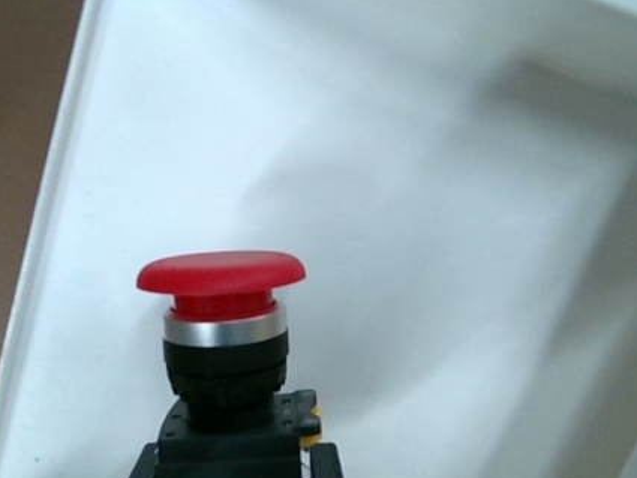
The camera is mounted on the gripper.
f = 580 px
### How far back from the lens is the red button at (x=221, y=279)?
12.8 centimeters

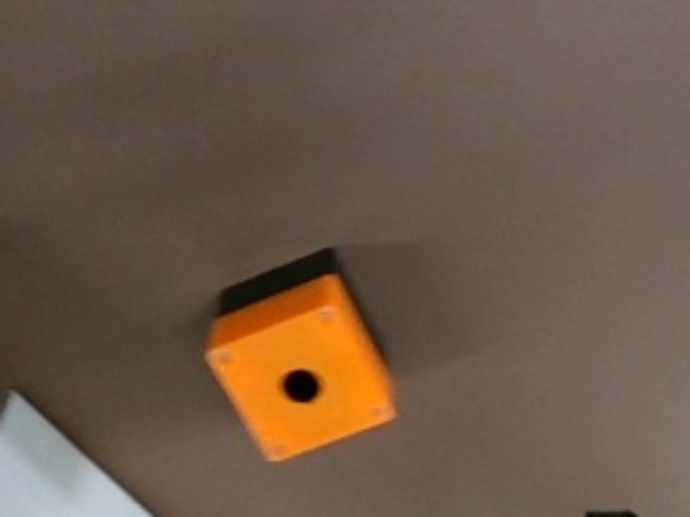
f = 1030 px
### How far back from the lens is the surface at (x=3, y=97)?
53.8 centimeters

